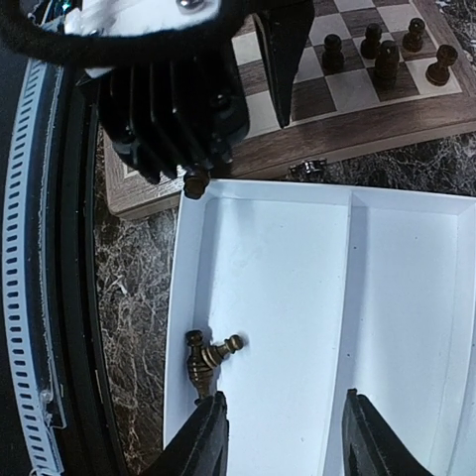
how far is the hand from the board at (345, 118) at the finger tips
(in m) Answer: 0.180 meters
Left or right: where is the dark pawn at (437, 73) relative to the jaws? Answer: right
In image space from the wrist cam, does the gripper go up or down toward the dark pawn at (437, 73)? Answer: up
how far away is the dark pawn at (437, 73) from the camera in this shot
(in m) Answer: 0.197 meters
